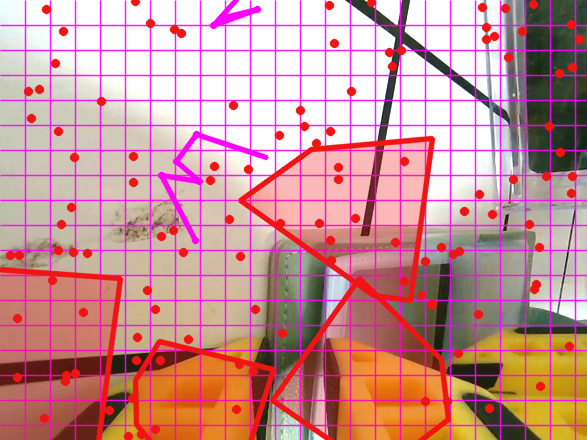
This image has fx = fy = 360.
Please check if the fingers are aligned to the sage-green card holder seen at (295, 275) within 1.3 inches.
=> Yep
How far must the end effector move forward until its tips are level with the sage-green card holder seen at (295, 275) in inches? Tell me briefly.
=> Estimated 0.5 inches.
